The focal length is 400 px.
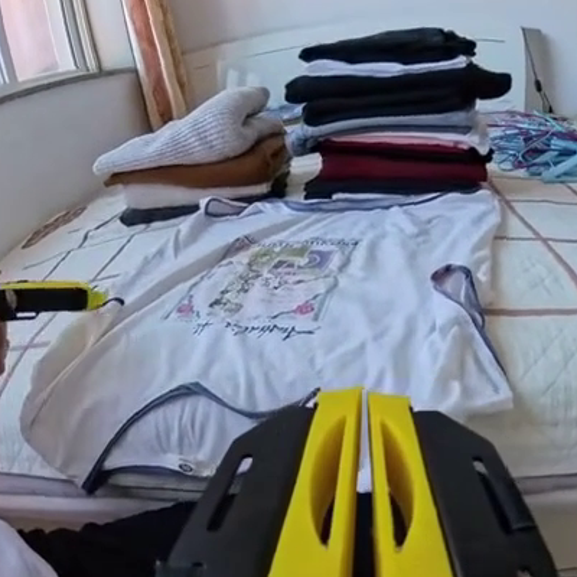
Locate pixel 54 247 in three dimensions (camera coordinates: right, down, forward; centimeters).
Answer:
(-59.0, -14.5, 98.8)

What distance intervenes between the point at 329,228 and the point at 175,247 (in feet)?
0.810

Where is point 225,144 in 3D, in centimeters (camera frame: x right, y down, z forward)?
(-11.8, -27.0, 76.6)

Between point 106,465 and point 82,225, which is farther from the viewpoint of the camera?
point 82,225

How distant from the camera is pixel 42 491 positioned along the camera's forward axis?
0.407m

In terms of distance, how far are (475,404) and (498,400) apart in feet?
0.070

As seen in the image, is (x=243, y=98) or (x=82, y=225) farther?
(x=82, y=225)

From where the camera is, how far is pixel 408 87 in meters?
0.626

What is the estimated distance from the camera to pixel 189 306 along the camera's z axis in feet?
1.578

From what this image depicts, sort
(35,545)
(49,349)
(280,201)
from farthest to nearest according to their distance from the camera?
(280,201) > (49,349) > (35,545)

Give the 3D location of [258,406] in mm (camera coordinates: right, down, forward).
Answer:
(-27, 99, 343)

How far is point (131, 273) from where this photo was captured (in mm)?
611

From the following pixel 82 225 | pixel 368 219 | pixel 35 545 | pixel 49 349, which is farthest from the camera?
pixel 82 225

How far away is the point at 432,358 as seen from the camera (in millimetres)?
330

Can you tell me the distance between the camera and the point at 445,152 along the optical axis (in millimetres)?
676

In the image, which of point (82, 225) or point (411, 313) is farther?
point (82, 225)

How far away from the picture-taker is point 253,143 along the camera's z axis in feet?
2.664

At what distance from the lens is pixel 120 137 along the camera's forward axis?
6.053 ft

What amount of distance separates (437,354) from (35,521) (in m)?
0.550

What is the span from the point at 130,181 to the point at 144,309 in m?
0.448

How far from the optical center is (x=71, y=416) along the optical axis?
0.396 metres

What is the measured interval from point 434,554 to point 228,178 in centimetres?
79.9

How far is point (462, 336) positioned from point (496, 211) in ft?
1.102
